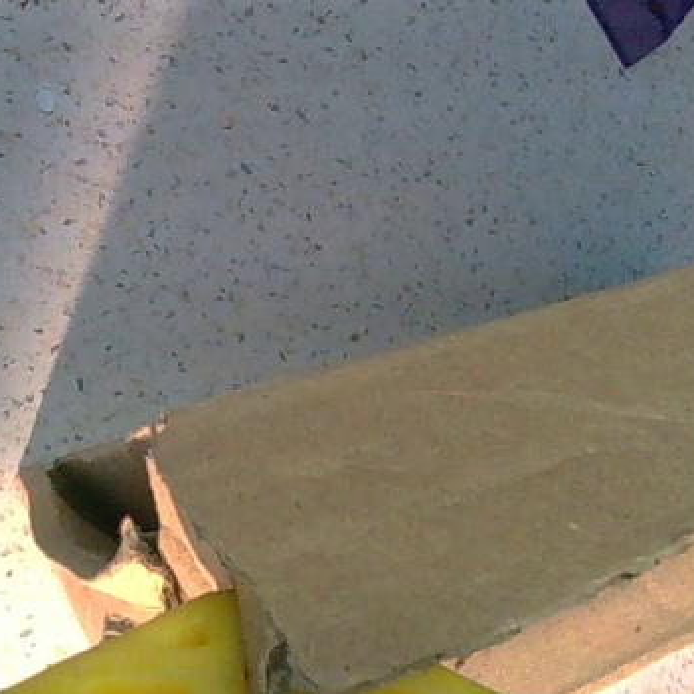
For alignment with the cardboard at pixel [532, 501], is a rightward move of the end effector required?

Yes

